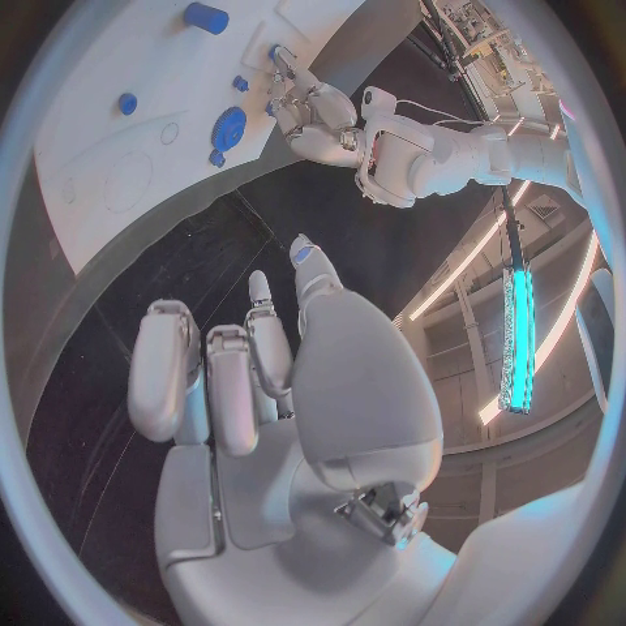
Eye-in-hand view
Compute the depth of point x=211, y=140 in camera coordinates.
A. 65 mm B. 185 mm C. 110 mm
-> B. 185 mm
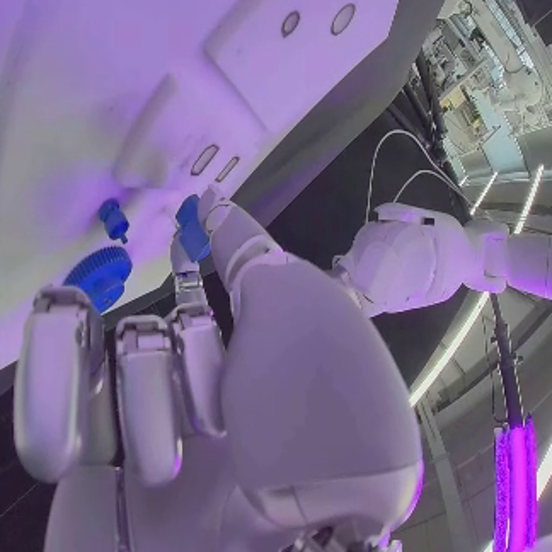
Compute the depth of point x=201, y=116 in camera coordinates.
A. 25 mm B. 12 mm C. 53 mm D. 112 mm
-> D. 112 mm
